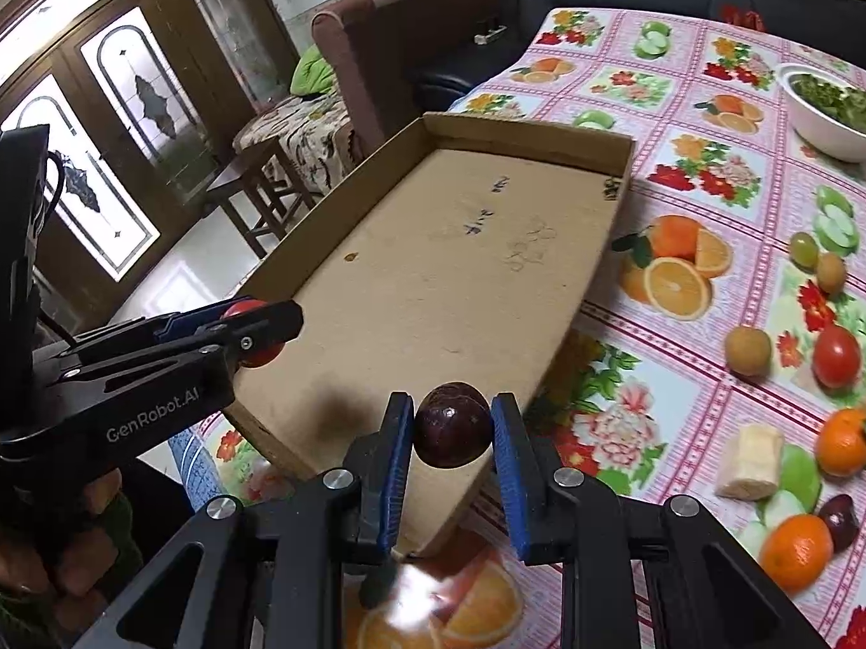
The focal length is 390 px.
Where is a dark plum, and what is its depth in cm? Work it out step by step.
Location: (453, 433)
Edge pixels: (440, 385), (461, 466)
Size in pixels = sqrt((461 - 440)^2 + (466 - 385)^2) = 84 px
Real size ≈ 2.7 cm
Distance = focal length * real size / size in pixels = 390 * 2.7 / 84 = 12.5 cm
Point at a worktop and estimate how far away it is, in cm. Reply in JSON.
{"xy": [694, 76], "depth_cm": 34.4}
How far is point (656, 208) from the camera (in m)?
0.252
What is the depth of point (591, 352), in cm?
20.0
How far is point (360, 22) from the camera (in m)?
1.021
